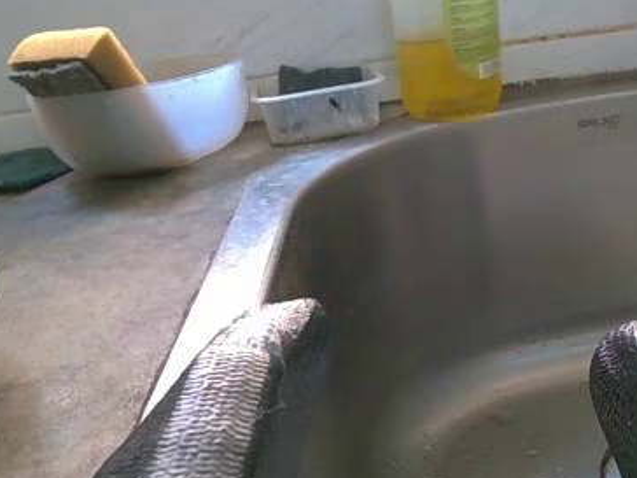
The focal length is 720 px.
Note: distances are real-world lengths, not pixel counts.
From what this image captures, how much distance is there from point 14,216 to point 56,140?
0.05 meters

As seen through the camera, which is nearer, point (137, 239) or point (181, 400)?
point (181, 400)

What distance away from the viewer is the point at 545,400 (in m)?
0.49

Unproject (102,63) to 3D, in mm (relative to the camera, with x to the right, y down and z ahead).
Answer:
(-118, -96, 414)

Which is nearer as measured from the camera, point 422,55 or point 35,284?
point 35,284

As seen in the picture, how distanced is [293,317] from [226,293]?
0.19 metres

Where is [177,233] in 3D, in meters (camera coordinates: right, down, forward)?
(-0.066, -0.002, 0.350)

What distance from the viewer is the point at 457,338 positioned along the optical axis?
0.50 m

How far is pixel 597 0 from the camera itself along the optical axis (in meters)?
0.51

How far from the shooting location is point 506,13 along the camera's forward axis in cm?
51.5

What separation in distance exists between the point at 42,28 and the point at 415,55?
0.887ft

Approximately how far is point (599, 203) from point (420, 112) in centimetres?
14.5

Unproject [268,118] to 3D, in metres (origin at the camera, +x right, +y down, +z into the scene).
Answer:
(-0.031, -0.077, 0.466)

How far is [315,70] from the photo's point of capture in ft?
1.70

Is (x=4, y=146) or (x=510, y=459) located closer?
(x=510, y=459)

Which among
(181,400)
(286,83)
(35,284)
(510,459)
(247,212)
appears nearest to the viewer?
(181,400)

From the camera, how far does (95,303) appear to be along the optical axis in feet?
0.94

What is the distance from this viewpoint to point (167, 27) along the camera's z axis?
53.3cm

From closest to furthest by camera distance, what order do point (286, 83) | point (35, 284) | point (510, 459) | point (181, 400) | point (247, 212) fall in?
1. point (181, 400)
2. point (35, 284)
3. point (247, 212)
4. point (510, 459)
5. point (286, 83)

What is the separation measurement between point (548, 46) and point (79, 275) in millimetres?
376

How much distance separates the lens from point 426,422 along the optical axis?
46.8 centimetres

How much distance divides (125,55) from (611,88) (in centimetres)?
32.4

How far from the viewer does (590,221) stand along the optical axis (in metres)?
0.50
